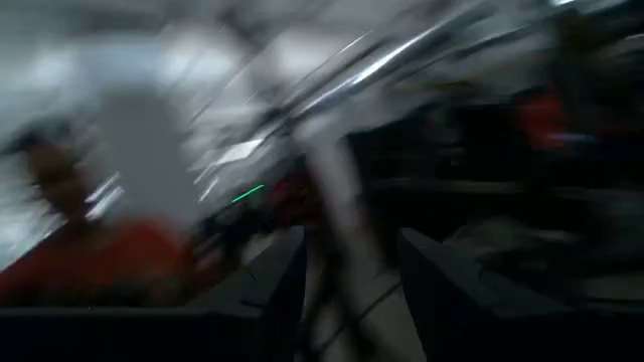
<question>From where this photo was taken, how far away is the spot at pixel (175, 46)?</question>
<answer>About 2.5m from the camera.</answer>
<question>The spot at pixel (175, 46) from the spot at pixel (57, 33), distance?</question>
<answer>0.7m</answer>
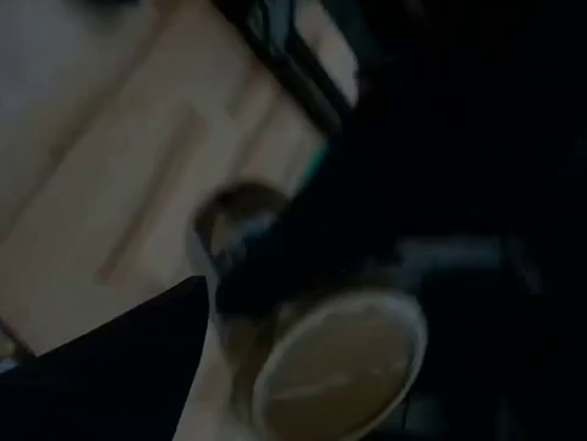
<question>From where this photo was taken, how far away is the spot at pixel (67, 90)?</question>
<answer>About 0.3m from the camera.</answer>
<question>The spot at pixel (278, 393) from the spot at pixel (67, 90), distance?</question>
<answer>0.3m</answer>
